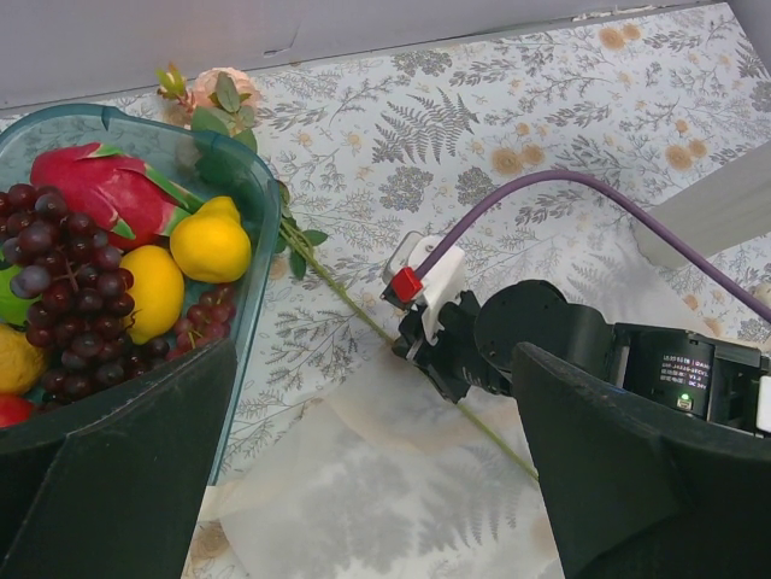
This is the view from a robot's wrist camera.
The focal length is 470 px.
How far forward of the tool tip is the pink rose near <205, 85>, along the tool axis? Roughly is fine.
Around 39cm to go.
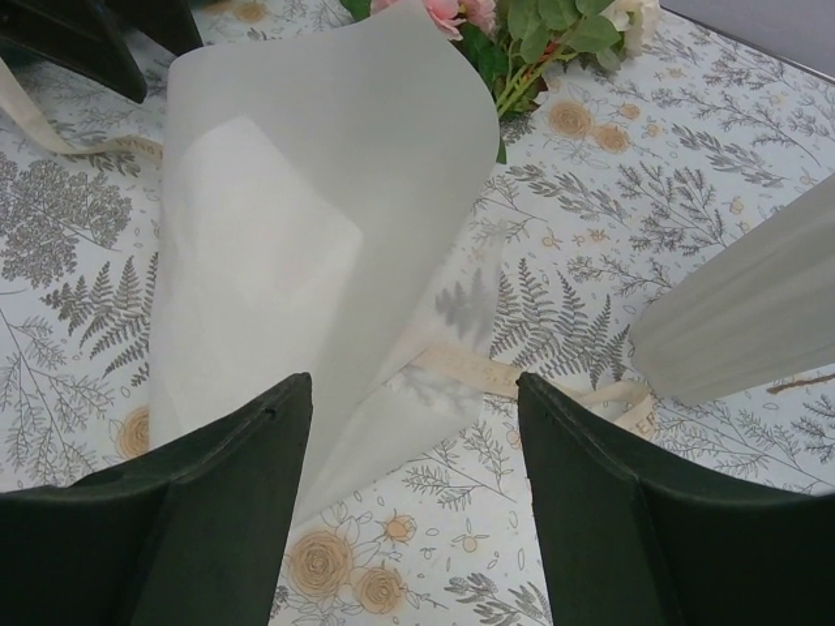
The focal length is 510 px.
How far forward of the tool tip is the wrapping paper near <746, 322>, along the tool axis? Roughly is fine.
Around 9cm to go.
